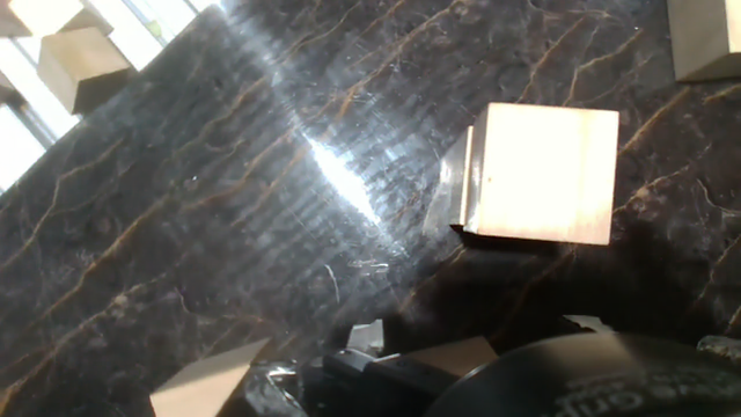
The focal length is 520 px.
(1) How much jaw opening does the block at pixel [86, 70] require? No need to be exact.
Solution: About 4cm.
(2) Please report the distance between the lens and the block at pixel [86, 70]. No need to be exact.
Solution: About 27cm.
